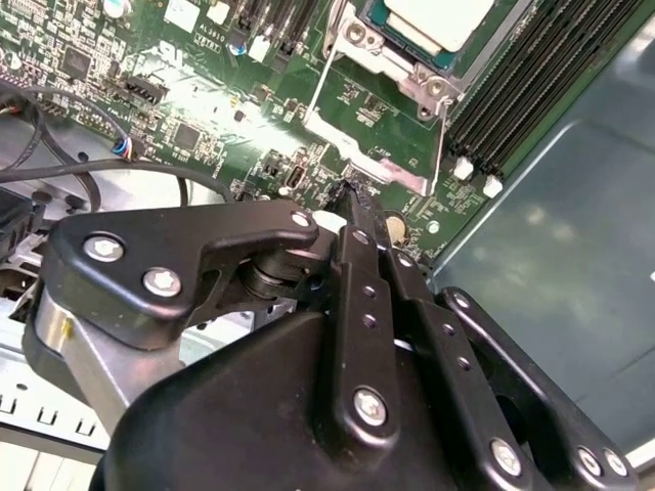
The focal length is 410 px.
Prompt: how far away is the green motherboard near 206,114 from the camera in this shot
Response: 206 millimetres

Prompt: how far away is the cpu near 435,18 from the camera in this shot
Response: 178 millimetres

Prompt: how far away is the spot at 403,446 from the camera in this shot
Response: 70 millimetres

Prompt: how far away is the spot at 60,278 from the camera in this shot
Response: 68 millimetres

